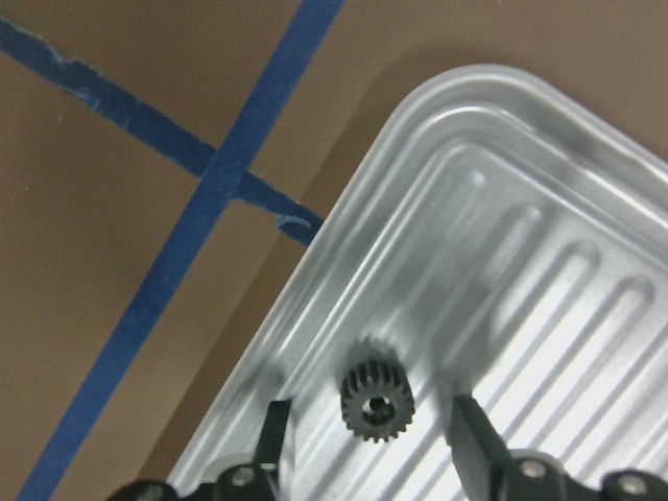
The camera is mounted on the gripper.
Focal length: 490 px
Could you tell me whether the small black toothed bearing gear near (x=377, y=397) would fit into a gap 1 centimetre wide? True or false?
false
